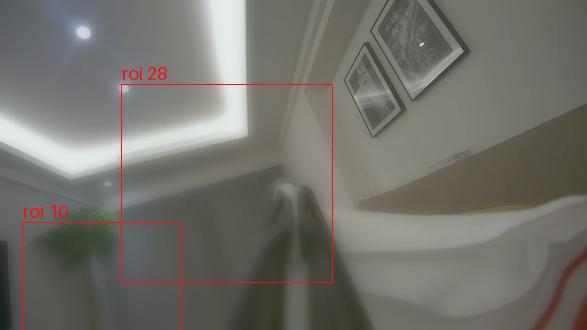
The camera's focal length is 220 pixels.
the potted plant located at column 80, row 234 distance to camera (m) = 2.35
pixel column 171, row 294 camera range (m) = 3.15
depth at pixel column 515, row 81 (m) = 0.93
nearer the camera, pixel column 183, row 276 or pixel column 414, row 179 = pixel column 414, row 179
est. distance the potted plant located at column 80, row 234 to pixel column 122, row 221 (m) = 1.02
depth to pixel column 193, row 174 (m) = 3.68
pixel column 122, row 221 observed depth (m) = 3.32
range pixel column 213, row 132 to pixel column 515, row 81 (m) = 3.03
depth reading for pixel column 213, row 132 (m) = 3.11
